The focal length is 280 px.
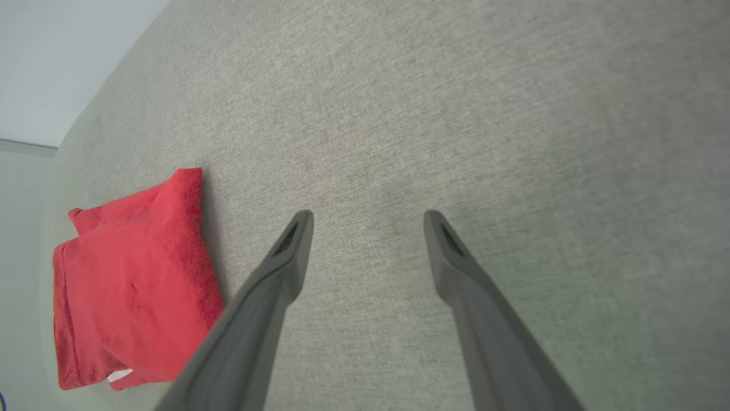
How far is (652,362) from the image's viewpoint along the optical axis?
0.10m

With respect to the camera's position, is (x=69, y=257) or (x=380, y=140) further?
(x=69, y=257)

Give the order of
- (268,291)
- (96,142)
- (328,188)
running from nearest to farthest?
(268,291), (328,188), (96,142)

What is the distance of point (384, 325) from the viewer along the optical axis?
14.4 centimetres

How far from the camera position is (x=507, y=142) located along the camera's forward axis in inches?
4.77

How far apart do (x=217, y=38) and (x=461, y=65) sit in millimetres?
215

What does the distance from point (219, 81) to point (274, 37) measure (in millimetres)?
62

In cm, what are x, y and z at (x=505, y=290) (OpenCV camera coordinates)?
(6.2, 3.8, 11.9)

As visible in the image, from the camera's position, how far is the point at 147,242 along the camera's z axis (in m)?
0.20

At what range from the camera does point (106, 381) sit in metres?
0.30

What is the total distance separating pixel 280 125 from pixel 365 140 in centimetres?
6.5

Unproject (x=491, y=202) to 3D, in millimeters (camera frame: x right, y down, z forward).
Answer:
(57, 0, 123)

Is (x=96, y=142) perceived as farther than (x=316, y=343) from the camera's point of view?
Yes

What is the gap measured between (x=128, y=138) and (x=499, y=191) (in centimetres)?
37.1

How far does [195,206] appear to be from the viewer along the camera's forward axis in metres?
0.20

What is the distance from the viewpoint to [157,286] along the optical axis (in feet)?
0.65

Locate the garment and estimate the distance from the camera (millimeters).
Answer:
(132, 285), 207 millimeters

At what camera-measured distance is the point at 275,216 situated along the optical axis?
0.588 feet
